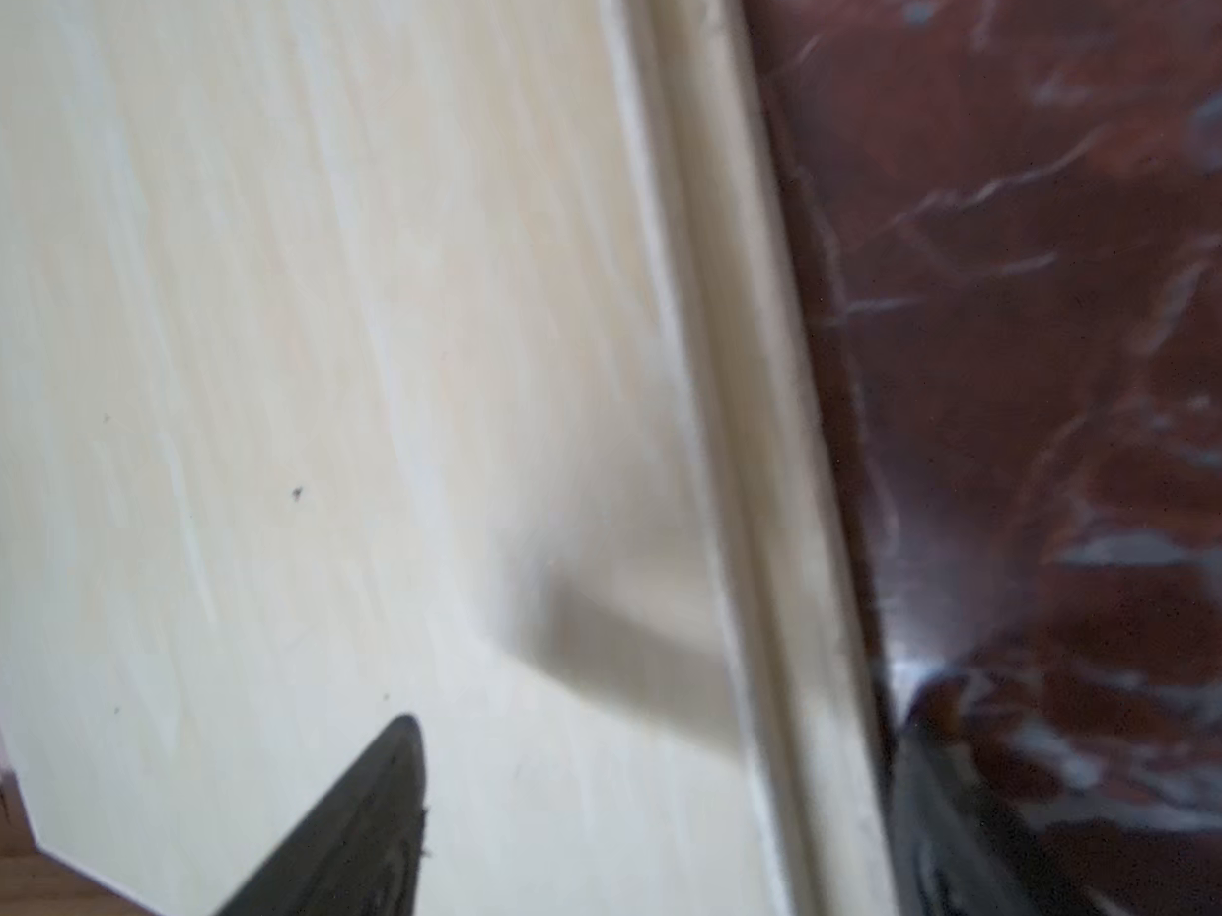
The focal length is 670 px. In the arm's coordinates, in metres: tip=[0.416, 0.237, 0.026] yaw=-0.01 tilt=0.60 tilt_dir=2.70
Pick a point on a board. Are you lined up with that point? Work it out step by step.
Board: pixel (349, 368)
Going straight down, the gripper lands at: (670, 729)
Gap right in the image ≈ -0.058 m
Gap up in the image ≈ 0.044 m
Image right, in the arm's axes = (cos(yaw), sin(yaw)) = (cos(-0.01), sin(-0.01)) = (1.000, -0.010)
Image up, in the arm's axes = (-sin(yaw), cos(yaw)) = (0.010, 1.000)
Move = gap right * image right + gap up * image up = -0.058 * (1.000, -0.010) + 0.044 * (0.010, 1.000) = (-0.058, 0.045) m
Target = tip + move = (0.416, 0.237) + (-0.058, 0.045) = (0.358, 0.282) m
Length of the move = sqrt((-0.058)^2 + 0.045^2) = 0.073 m
Lined up (within 0.02 m)? 0.073 >= 0.02, so no
